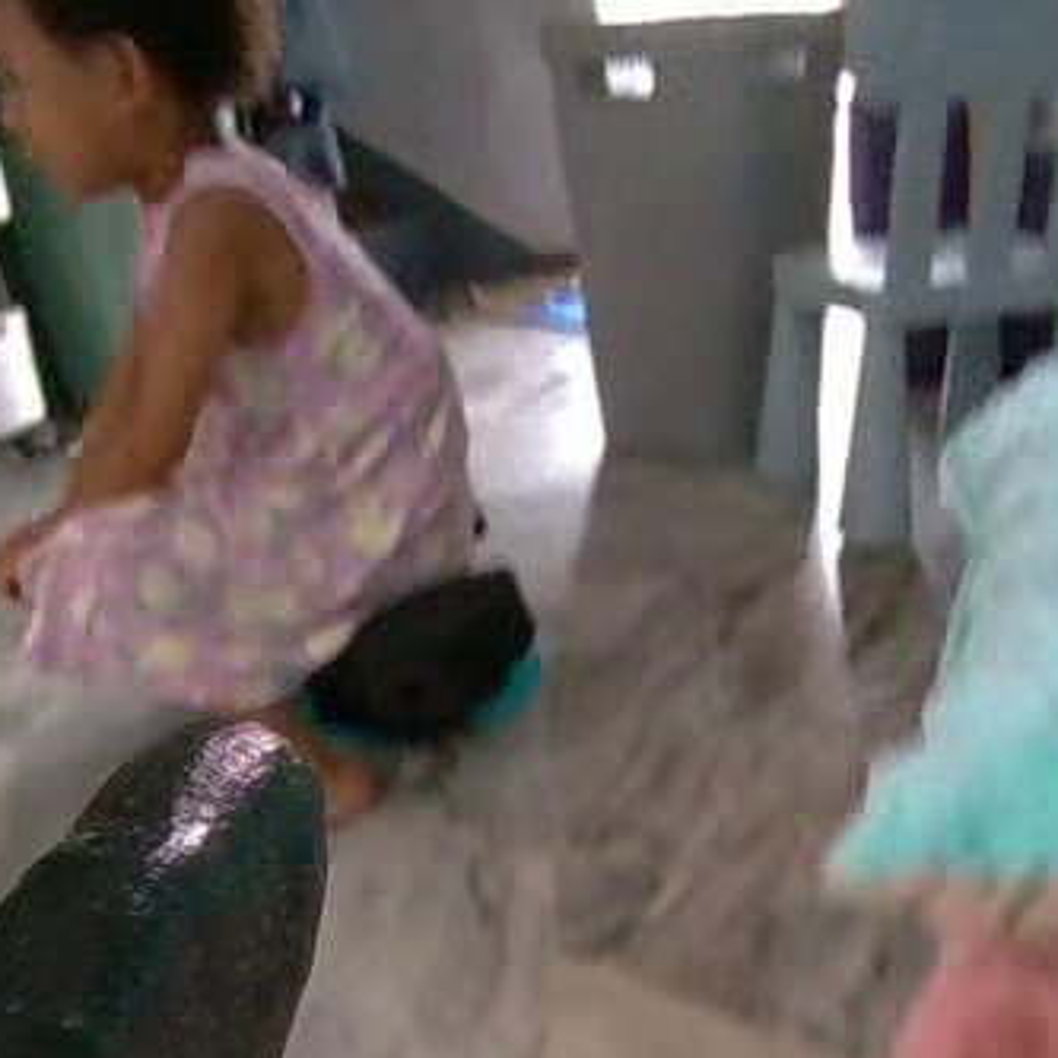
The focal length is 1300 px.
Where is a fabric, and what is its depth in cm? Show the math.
Pixel: (319, 503)
Edge pixels: (196, 703), (358, 248)
Size in the image = √((358 - 196)² + (703 - 248)²) = 483 px
Real size ≈ 38.6 cm
Distance = focal length × real size / size in the image = 1300 × 38.6 / 483 = 103.9 cm
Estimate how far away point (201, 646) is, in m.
1.02
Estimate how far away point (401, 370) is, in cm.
104.4
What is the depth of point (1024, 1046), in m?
0.25
